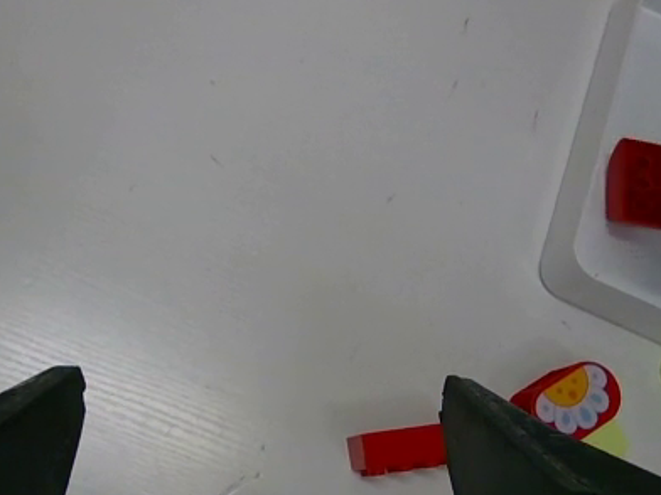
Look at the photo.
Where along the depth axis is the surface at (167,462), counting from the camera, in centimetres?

Around 35.7 cm.

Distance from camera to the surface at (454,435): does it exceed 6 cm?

Yes

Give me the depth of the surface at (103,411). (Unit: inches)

Estimated at 14.1 in.

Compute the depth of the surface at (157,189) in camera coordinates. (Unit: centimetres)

41.1 cm from the camera.

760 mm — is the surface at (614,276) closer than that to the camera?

Yes

